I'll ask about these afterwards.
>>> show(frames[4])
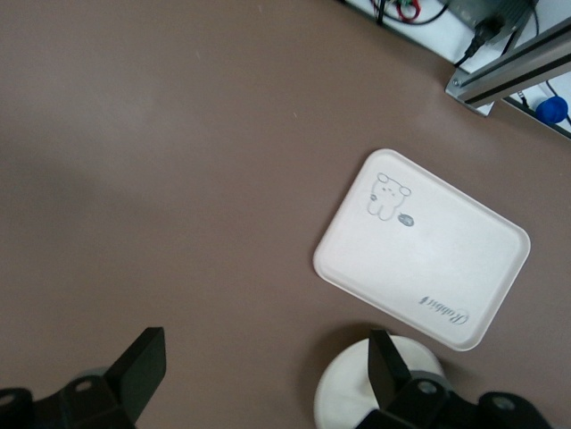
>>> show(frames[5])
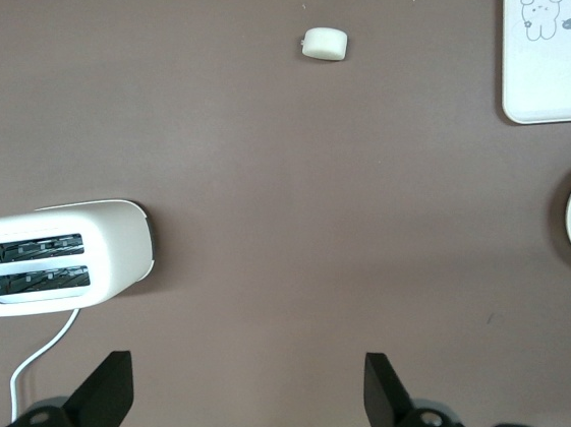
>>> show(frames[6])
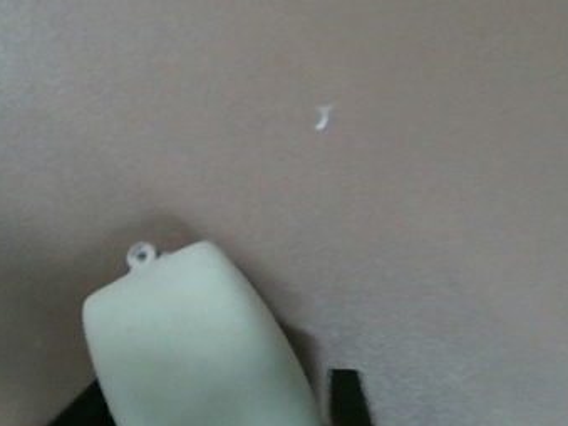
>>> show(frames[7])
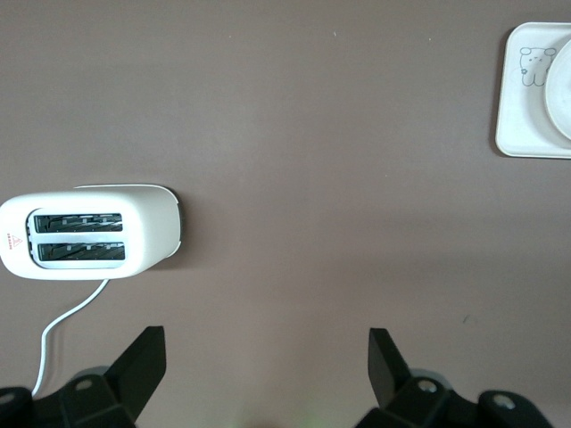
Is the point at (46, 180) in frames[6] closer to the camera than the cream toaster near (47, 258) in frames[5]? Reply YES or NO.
YES

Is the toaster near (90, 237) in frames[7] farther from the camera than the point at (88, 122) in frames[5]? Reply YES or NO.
NO

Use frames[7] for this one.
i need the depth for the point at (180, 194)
about 63.6 centimeters

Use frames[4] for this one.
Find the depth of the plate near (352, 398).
about 54.2 centimeters

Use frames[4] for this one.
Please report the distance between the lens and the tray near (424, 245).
about 53.7 centimeters

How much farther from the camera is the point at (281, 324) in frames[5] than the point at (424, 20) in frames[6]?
48.1 centimeters

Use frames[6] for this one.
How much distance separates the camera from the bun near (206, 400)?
about 12.7 centimeters

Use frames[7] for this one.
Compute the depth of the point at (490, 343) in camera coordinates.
about 65.7 centimeters

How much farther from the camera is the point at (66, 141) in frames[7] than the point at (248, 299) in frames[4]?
11.0 centimeters

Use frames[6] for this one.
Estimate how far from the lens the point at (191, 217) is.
about 15.5 centimeters

